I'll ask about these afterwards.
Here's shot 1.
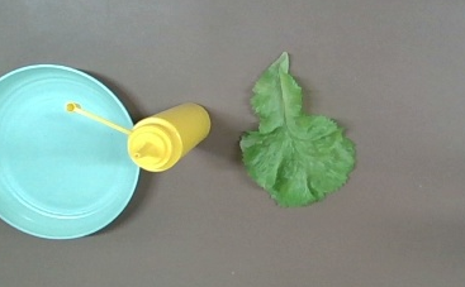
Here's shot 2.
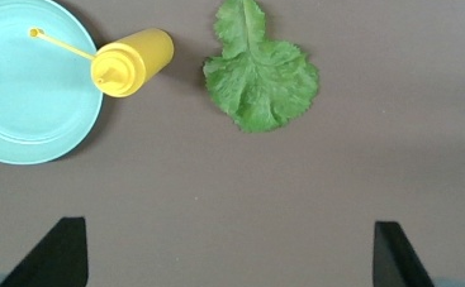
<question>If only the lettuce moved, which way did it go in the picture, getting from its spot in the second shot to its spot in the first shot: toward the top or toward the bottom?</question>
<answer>toward the bottom</answer>
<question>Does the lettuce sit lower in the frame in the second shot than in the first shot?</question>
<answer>no</answer>
